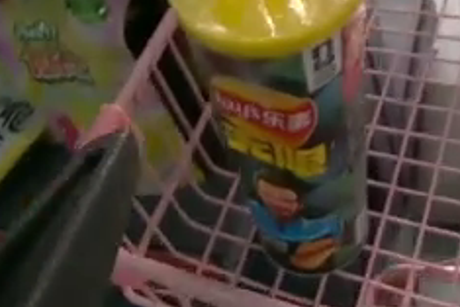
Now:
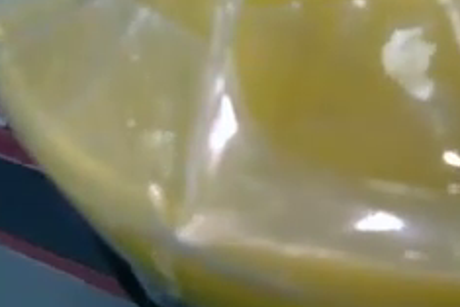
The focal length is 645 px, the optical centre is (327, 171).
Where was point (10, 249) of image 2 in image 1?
out of view
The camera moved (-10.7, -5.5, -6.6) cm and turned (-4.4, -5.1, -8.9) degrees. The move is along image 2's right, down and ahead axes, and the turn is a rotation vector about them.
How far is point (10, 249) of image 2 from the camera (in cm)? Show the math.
In image 1: out of view, so can't triangulate
Estimated depth: about 124.0 cm
